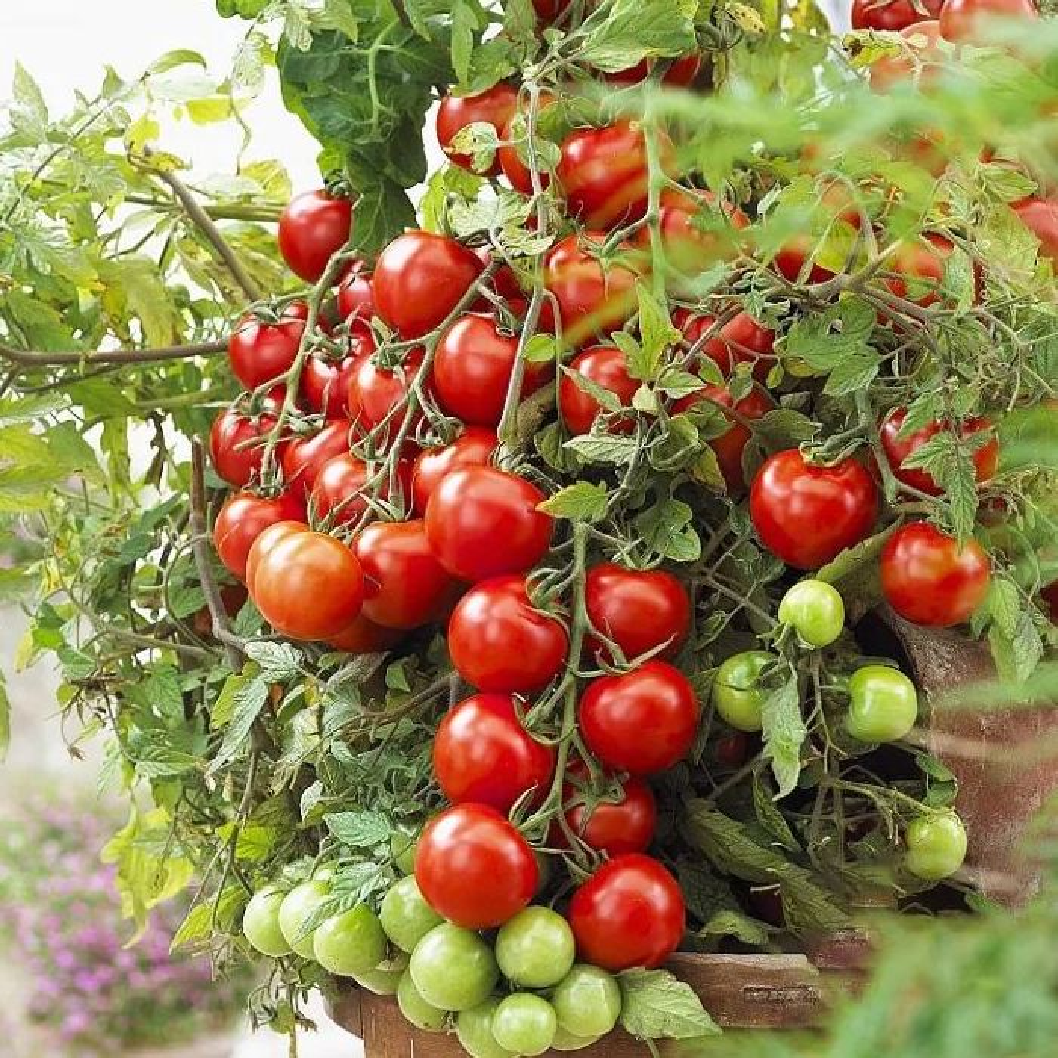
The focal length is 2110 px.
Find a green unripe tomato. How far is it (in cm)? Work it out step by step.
Location: (454, 968)
Edges: (417, 943), (490, 993)
Size in pixels = √((490 - 417)² + (993 - 943)²) = 88 px
Real size ≈ 2.7 cm
Depth = focal length · real size / size in pixels = 2110 · 2.7 / 88 = 64.7 cm
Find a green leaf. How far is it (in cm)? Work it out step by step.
Location: (662, 1007)
Edges: (621, 989), (718, 1033)
Size in pixels = √((718 - 621)² + (1033 - 989)²) = 107 px
Real size ≈ 3.2 cm
Depth = focal length · real size / size in pixels = 2110 · 3.2 / 107 = 63.1 cm
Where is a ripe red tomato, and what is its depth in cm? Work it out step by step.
Location: (812, 508)
Edges: (750, 508), (877, 508)
Size in pixels = 877 - 750 = 127 px
Real size ≈ 4.0 cm
Depth = focal length · real size / size in pixels = 2110 · 4.0 / 127 = 66.5 cm
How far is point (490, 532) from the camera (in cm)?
67.0
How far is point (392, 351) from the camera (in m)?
0.74
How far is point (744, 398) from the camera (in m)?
0.70
